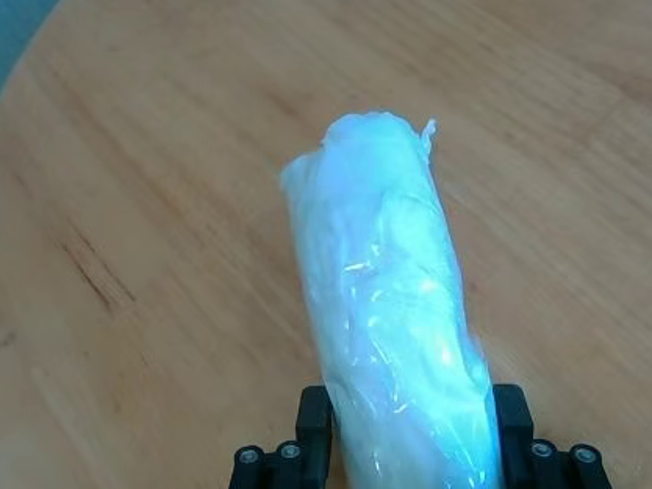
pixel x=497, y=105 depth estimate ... 233 millimetres
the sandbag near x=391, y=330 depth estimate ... 159 millimetres
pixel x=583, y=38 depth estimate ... 239 millimetres
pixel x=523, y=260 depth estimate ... 201 millimetres
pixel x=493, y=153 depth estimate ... 223 millimetres
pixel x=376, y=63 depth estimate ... 256 millimetres
